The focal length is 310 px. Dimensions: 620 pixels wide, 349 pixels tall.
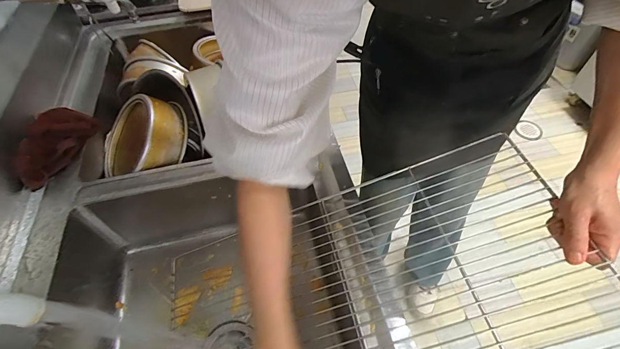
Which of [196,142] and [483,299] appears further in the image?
[196,142]

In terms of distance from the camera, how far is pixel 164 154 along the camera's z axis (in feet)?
1.938

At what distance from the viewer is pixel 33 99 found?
0.604 metres

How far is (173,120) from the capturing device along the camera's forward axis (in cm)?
61.0

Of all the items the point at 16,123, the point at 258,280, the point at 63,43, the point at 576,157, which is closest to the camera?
the point at 258,280

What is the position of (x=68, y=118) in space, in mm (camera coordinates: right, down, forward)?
(-452, -106, 591)

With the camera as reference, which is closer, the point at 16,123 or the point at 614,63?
the point at 614,63

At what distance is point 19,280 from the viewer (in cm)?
45.5

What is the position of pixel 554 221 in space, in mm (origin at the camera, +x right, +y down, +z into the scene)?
(315, 60, 403)

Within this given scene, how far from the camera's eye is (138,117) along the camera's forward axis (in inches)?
26.75

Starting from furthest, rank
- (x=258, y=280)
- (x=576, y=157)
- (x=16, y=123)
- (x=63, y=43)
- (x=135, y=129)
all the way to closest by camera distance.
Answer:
(x=576, y=157)
(x=63, y=43)
(x=135, y=129)
(x=16, y=123)
(x=258, y=280)

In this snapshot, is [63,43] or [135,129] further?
[63,43]

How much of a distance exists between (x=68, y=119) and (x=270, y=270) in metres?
0.507

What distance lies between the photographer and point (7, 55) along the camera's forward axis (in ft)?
1.950

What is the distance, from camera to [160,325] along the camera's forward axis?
0.604 metres

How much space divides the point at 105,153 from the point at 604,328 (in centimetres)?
84.2

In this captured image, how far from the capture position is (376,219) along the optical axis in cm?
48.5

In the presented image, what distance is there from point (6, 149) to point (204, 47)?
48.1 centimetres

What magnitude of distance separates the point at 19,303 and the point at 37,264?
33.6 cm

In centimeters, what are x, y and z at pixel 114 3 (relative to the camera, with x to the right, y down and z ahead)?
(-31.5, -27.5, 50.8)

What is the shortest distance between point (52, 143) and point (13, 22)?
0.967 feet

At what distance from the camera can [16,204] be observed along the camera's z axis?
0.522 m

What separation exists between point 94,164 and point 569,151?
1919mm
